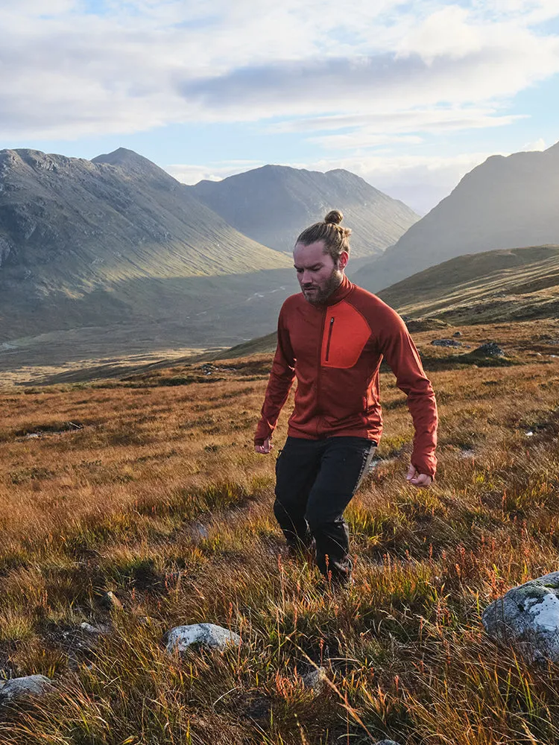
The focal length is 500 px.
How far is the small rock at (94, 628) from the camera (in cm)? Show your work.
Opposite edges: (79, 627), (109, 630)
Physical size: about 23.0 cm
Size in pixels = sqrt((109 - 79)^2 + (630 - 627)^2) = 30 px
Distance = focal length * physical size / size in pixels = 500 * 23.0 / 30 = 383.3 cm
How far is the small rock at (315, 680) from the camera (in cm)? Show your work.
Opposite edges: (317, 667), (317, 693)
Physical size: about 13.8 cm
Size in pixels = 693 - 667 = 26 px
Distance = focal length * physical size / size in pixels = 500 * 13.8 / 26 = 265.4 cm
